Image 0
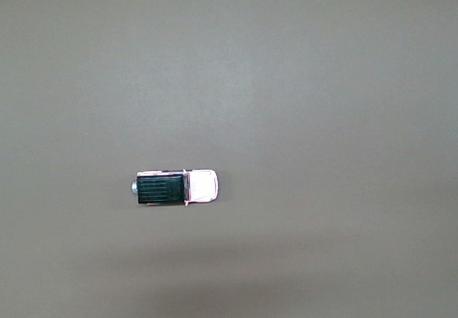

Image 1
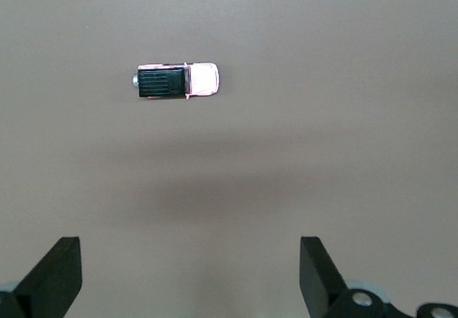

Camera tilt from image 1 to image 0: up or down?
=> Up
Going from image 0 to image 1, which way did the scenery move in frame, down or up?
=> Up
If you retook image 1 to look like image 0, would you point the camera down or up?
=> Up
